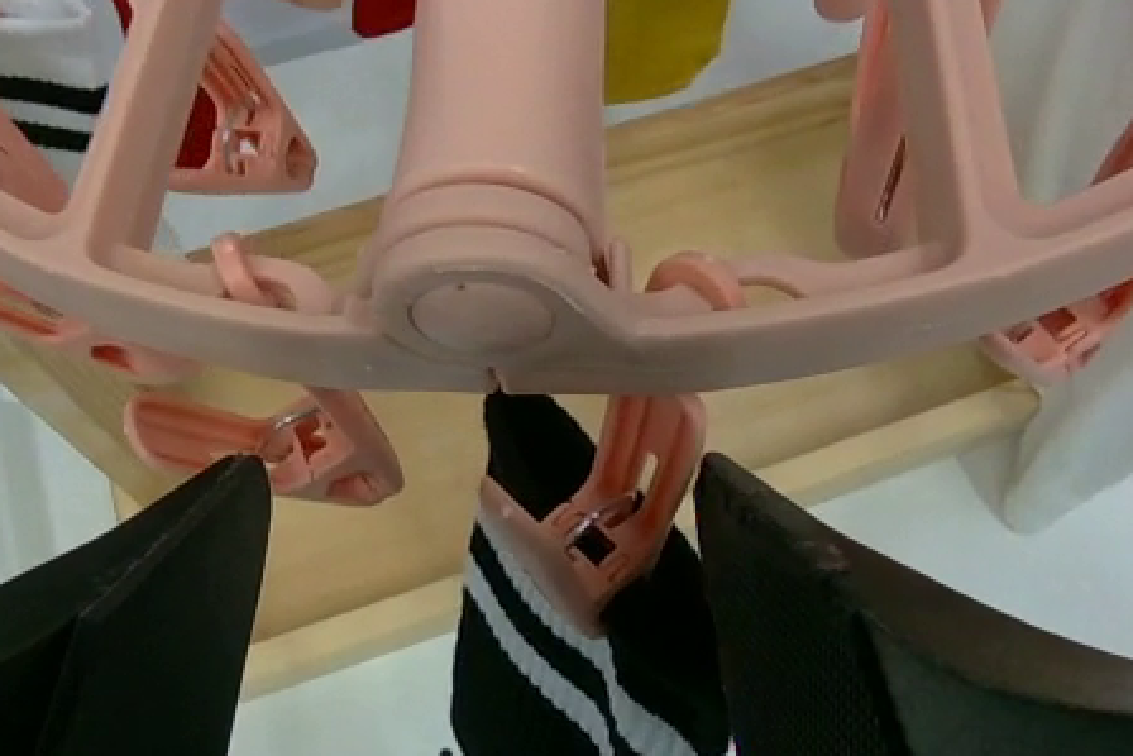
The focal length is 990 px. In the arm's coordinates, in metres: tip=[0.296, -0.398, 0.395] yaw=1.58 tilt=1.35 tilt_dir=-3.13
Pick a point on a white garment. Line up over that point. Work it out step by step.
White garment: at (1124, 3)
Spot straight below the gripper: (472, 480)
Offset right in the image: about 0.263 m
Offset up in the image: about 0.264 m
Image right, in the arm's axes = (cos(yaw), sin(yaw)) = (cos(1.58), sin(1.58)) = (-0.009, 1.000)
Image up, in the arm's axes = (-sin(yaw), cos(yaw)) = (-1.000, -0.009)
Move = offset right * image right + offset up * image up = 0.263 * (-0.009, 1.000) + 0.264 * (-1.000, -0.009) = (-0.266, 0.261) m
New position = tip + move = (0.296, -0.398) + (-0.266, 0.261) = (0.030, -0.137) m
Length of the move = sqrt((-0.266)^2 + 0.261^2) = 0.373 m
Lined up before the move (within 0.02 m)? 0.373 >= 0.02, so no
